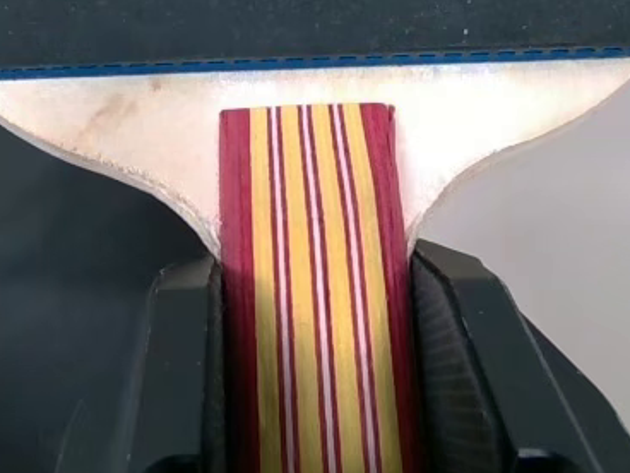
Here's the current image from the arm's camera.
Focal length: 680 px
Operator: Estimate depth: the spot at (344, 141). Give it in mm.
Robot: 97 millimetres
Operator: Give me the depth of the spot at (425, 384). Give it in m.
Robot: 0.084 metres
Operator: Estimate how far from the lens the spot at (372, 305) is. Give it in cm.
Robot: 8.6 centimetres
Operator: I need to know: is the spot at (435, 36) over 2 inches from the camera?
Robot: yes
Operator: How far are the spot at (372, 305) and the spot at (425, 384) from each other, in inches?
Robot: 0.4 inches
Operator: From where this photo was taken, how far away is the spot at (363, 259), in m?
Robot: 0.089 metres
